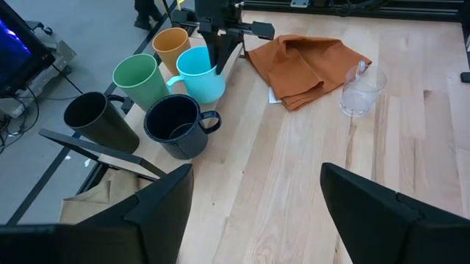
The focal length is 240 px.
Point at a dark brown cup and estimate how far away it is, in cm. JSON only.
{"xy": [100, 130], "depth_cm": 40.3}
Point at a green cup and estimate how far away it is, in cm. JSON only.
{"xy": [134, 67], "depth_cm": 46.7}
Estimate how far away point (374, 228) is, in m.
0.071
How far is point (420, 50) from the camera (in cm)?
58.4
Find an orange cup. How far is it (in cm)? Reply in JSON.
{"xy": [170, 42], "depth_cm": 53.1}
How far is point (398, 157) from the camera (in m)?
0.455
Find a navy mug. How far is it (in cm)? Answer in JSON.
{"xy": [175, 127], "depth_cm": 49.0}
